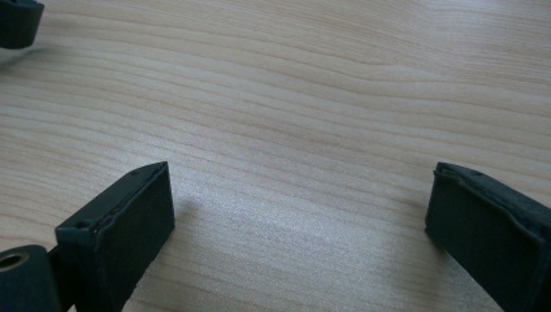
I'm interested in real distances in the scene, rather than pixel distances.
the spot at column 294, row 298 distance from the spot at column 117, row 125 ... 96mm
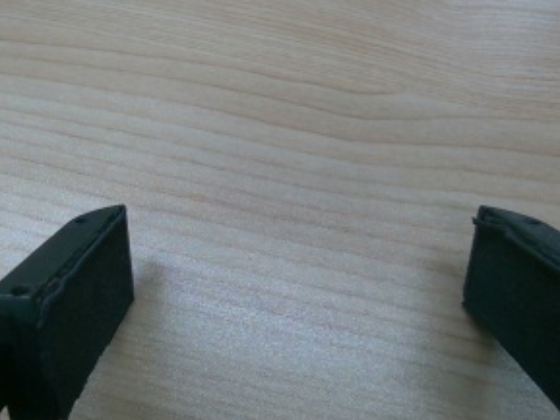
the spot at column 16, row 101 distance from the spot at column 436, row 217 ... 129mm
